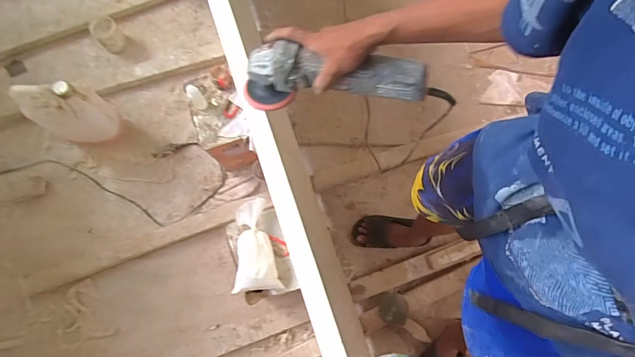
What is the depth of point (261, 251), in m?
0.985
